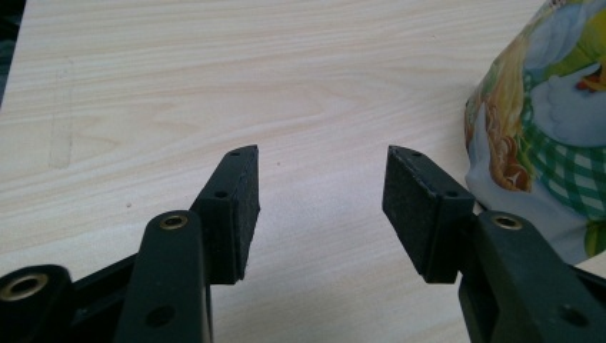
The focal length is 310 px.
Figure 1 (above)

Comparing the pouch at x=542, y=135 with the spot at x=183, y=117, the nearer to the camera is the pouch at x=542, y=135.
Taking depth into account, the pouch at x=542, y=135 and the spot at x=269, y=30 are 19 cm apart.
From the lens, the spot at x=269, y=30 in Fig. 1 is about 23 cm away.
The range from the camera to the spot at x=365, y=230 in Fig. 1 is 15 cm.
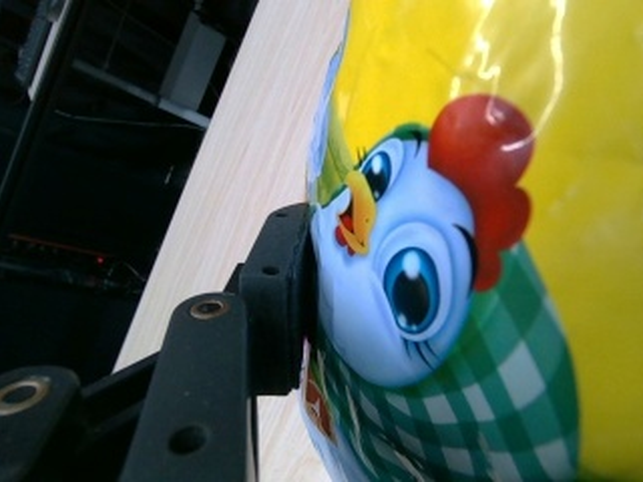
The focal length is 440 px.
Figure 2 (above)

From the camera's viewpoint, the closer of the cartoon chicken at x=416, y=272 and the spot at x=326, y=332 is the cartoon chicken at x=416, y=272.
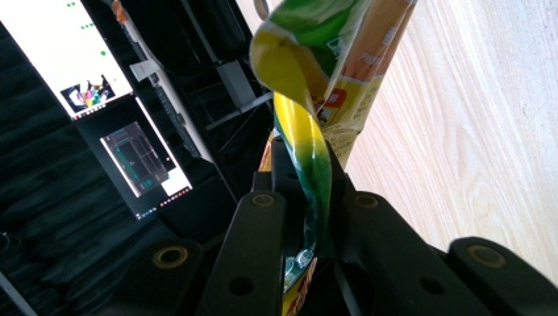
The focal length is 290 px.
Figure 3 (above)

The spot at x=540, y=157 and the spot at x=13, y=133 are 241 cm apart.
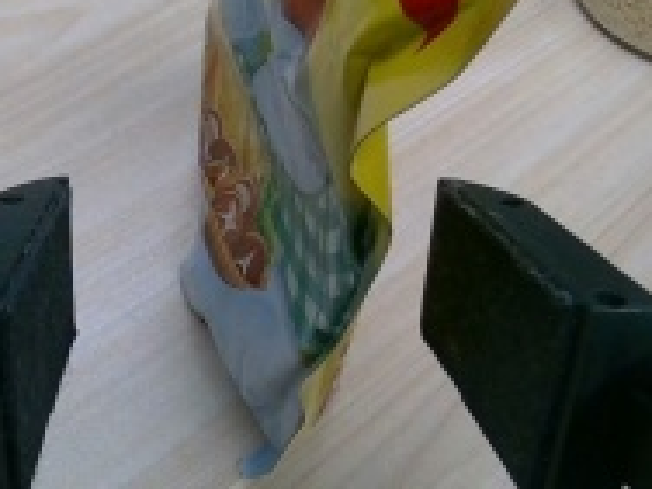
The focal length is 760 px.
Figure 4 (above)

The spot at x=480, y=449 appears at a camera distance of 18 cm.
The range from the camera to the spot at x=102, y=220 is 19 cm.
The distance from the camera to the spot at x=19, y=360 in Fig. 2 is 132 cm.
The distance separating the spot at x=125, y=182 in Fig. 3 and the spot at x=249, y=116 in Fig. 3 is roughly 91 cm.
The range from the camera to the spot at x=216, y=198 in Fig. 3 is 186 cm.
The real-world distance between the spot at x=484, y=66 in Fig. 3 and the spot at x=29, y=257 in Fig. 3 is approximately 246 cm.
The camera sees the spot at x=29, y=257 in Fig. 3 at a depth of 180 cm.
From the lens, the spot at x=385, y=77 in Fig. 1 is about 21 cm away.
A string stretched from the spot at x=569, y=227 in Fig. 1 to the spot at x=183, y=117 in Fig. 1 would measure 19 cm.
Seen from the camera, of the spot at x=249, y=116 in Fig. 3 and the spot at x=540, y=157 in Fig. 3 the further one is the spot at x=249, y=116 in Fig. 3.
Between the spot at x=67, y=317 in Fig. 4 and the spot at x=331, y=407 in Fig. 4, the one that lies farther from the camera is the spot at x=331, y=407 in Fig. 4.
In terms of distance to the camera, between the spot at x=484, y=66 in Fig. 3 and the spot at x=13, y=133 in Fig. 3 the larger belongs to the spot at x=13, y=133 in Fig. 3.
